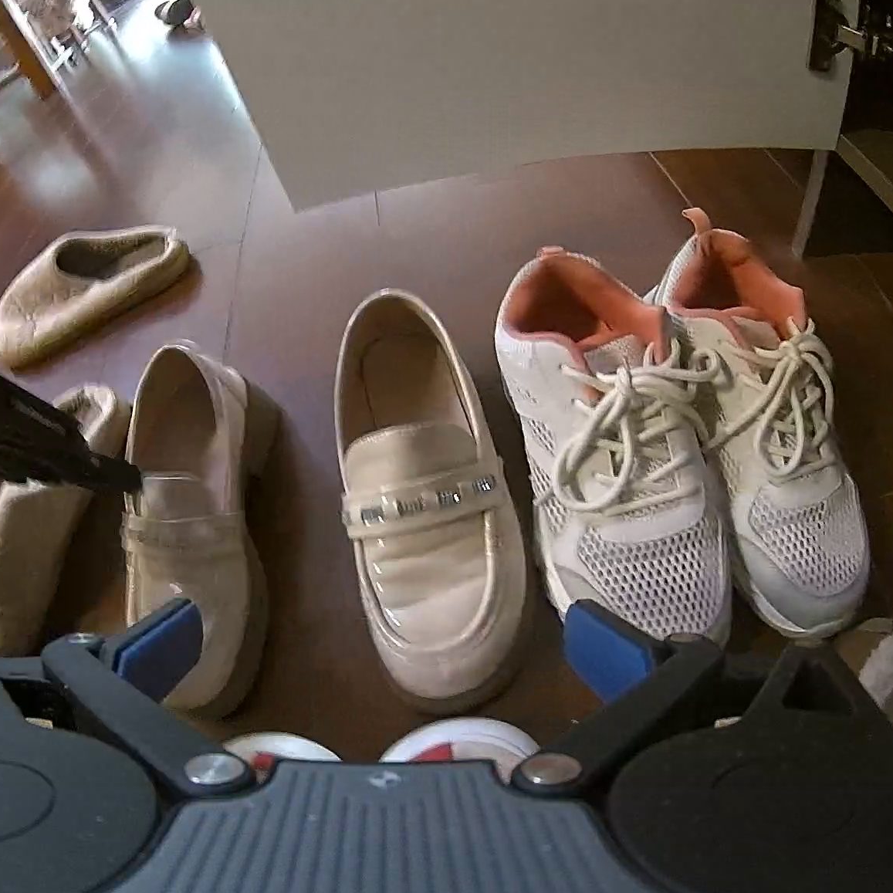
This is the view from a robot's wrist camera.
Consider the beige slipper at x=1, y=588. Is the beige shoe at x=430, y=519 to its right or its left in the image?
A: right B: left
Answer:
A
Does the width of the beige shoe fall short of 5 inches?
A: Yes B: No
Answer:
A
